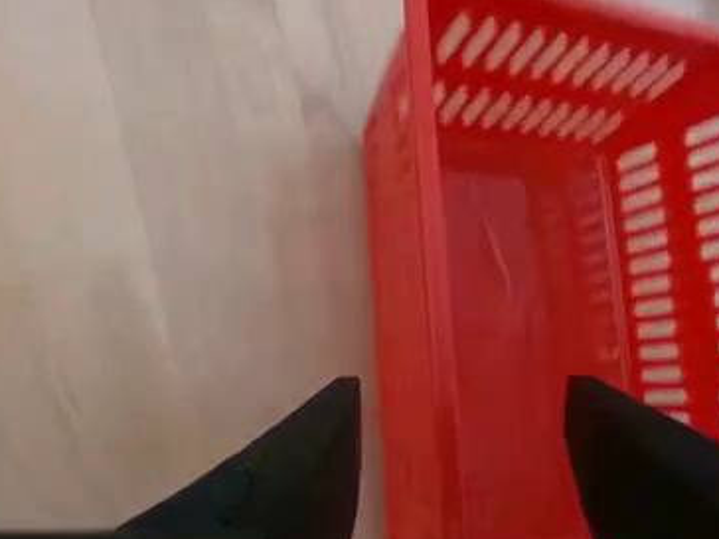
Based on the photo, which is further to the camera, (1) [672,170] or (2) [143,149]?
(1) [672,170]

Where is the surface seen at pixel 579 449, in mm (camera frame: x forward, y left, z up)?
(96, -34, -28)

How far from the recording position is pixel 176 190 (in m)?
0.154

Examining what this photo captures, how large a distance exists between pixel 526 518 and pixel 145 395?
105 mm

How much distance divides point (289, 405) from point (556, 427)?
3.13 inches

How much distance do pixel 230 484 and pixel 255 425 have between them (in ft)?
0.281

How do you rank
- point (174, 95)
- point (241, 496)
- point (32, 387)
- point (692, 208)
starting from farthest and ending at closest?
point (692, 208) → point (174, 95) → point (32, 387) → point (241, 496)

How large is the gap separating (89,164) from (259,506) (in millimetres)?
110

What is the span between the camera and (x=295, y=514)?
63 millimetres

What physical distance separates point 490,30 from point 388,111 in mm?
29

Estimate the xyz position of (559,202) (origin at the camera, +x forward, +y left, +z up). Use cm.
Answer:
(19.5, -6.2, 2.1)

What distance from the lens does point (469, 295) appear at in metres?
0.178

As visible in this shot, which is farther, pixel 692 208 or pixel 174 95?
pixel 692 208

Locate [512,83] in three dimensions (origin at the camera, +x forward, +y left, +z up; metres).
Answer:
(0.161, -0.039, 0.047)

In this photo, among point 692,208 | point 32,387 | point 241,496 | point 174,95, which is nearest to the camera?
point 241,496

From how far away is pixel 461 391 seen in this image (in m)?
0.172

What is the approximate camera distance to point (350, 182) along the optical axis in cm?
17.2

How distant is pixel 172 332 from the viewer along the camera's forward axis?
148 millimetres

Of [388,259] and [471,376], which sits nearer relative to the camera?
[388,259]

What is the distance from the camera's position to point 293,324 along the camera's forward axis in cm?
15.9

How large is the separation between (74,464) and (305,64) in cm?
11.2

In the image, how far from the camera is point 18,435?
0.133m

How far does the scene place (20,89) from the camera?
5.73 inches
